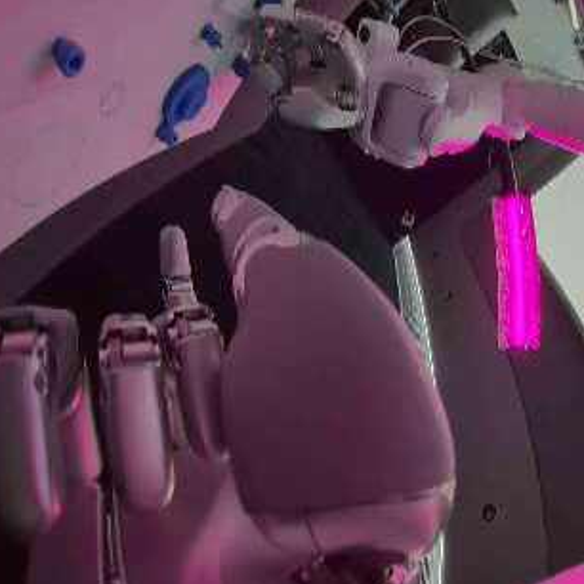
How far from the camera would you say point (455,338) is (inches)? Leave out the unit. 71.7
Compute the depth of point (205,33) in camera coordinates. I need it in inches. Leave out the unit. 6.8
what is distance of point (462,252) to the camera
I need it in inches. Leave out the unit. 83.6
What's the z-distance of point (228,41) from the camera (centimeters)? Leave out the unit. 21.9
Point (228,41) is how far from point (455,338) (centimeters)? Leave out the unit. 215.2
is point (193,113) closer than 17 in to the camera Yep
